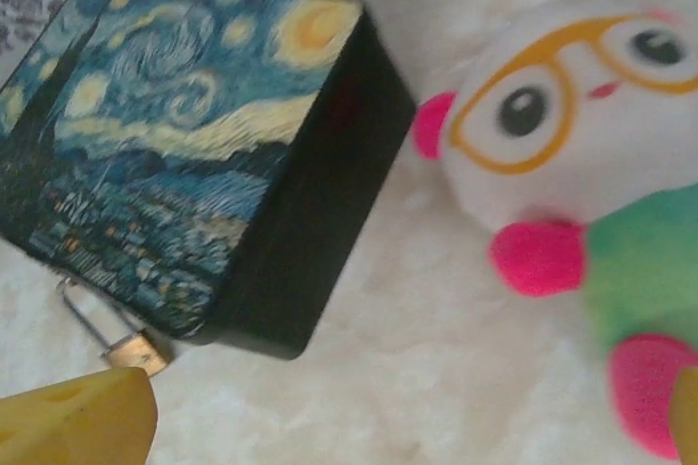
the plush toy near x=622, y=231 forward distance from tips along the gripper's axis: 10 centimetres
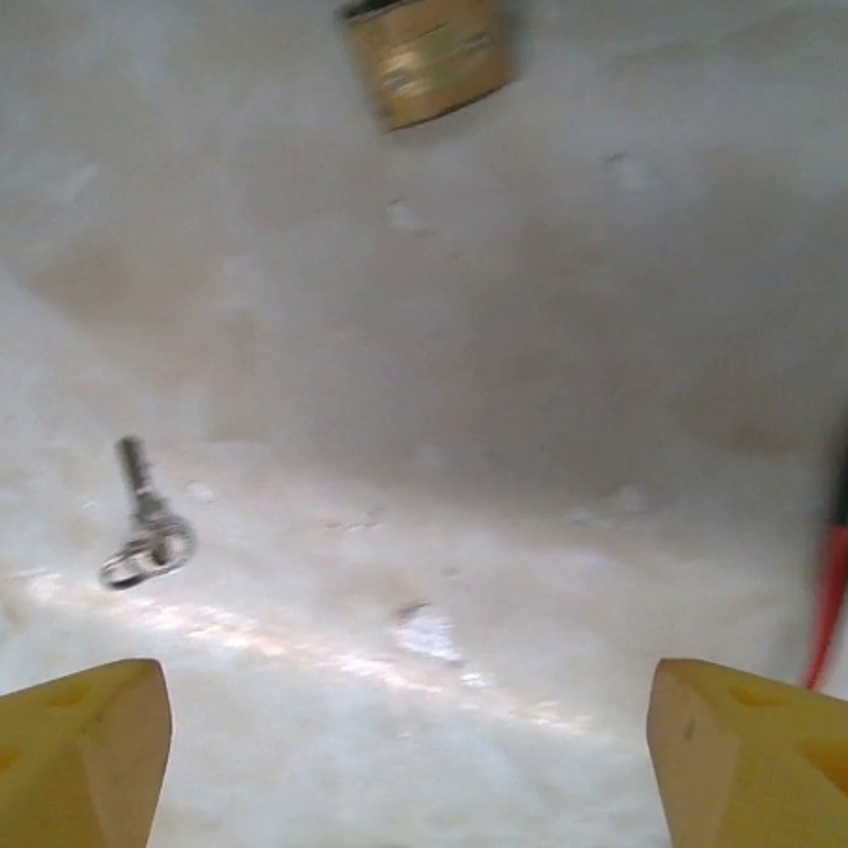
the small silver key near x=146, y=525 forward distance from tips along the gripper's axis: 8 centimetres
